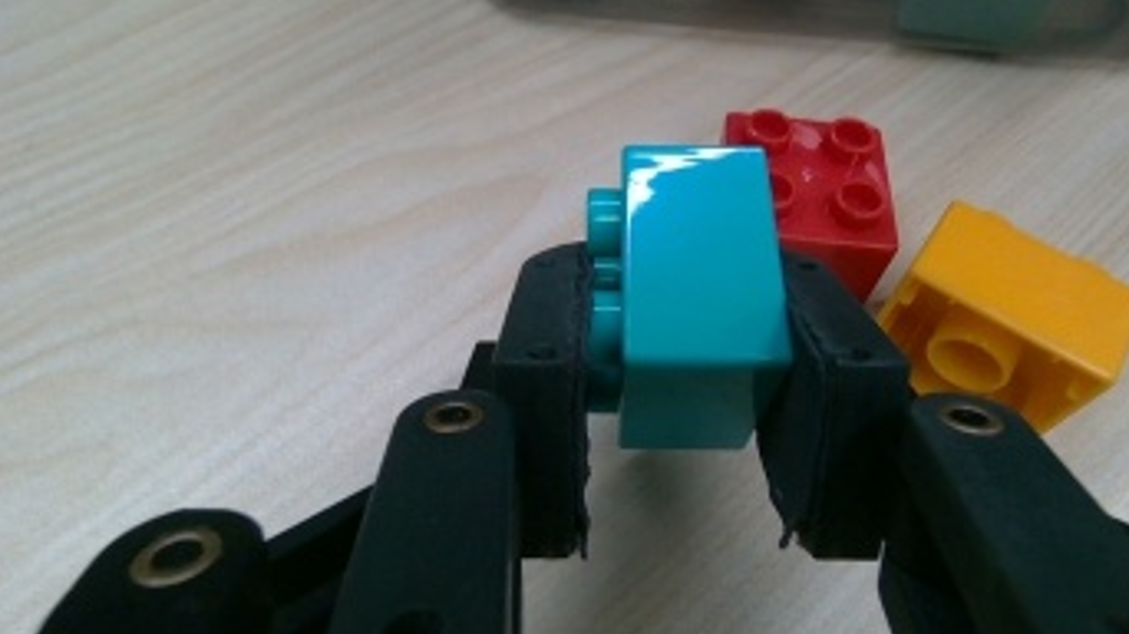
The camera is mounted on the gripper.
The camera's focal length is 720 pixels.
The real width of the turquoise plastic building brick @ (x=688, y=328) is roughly 0.9 inches.
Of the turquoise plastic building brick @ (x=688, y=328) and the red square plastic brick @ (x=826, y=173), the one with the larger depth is the red square plastic brick.
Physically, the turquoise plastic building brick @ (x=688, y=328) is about 1.6 inches in length.
